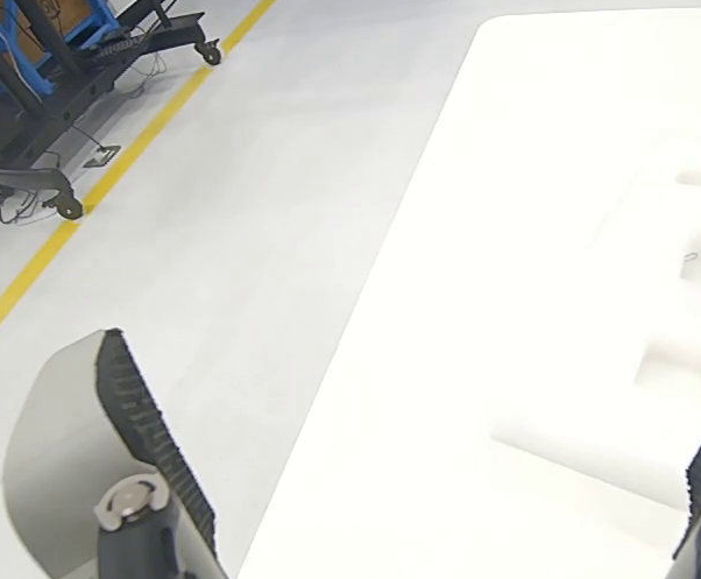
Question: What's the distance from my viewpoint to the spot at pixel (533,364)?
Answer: 31.6 cm.

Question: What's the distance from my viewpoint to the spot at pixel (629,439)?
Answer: 26.5 cm.

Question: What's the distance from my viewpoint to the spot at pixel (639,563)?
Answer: 25.0 cm.

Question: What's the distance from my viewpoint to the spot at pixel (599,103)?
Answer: 52.8 cm.

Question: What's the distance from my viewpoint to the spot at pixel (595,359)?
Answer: 30.7 cm.

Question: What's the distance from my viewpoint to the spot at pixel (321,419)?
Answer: 37.2 cm.

